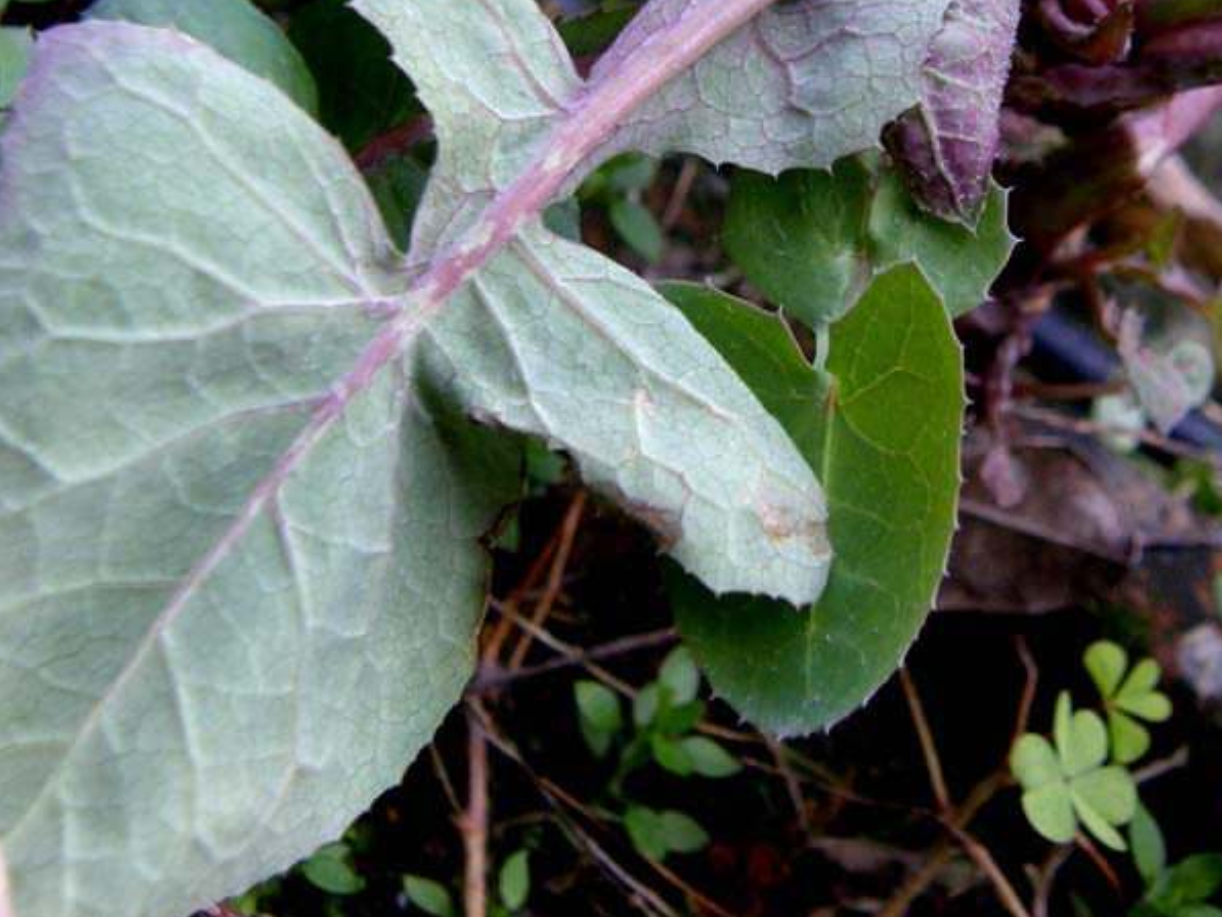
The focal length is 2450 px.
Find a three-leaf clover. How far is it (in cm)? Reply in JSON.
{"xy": [1073, 778], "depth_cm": 22.2}
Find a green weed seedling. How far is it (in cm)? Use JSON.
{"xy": [653, 746], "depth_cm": 22.5}
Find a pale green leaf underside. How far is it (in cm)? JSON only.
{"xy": [565, 293], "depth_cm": 19.3}
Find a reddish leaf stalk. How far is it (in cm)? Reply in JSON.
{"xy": [729, 7], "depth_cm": 20.5}
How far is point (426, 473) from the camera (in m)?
0.19
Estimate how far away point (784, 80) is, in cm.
20.8
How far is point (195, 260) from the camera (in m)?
0.18
